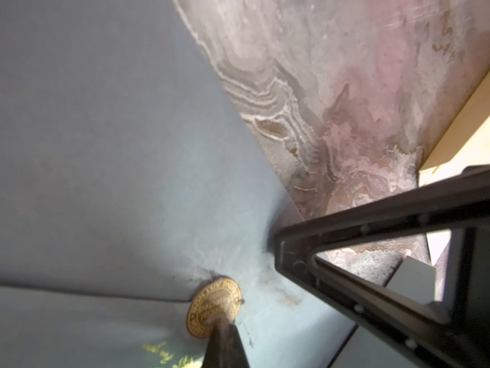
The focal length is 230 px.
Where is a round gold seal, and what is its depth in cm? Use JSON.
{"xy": [214, 306], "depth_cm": 9.2}
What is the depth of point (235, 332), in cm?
8.7
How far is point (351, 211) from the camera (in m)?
0.079
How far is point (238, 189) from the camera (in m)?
0.084
